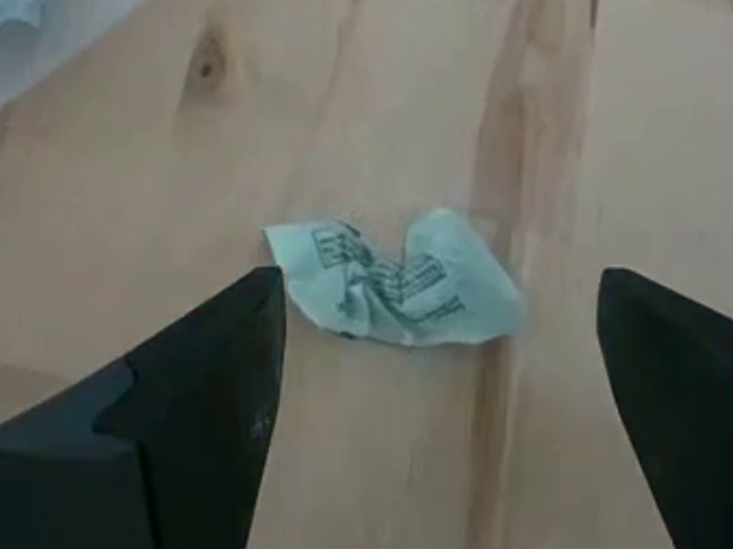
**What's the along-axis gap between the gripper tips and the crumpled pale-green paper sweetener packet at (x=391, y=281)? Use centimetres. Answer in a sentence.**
Along the gripper's pointing direction, the crumpled pale-green paper sweetener packet at (x=391, y=281) lies ahead of the fingertips by 3.6 cm.

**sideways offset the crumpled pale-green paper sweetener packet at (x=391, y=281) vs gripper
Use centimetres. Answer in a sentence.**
Centering the tool tip on the crumpled pale-green paper sweetener packet at (x=391, y=281) calls for a sideways translation of 0.8 cm to the left.

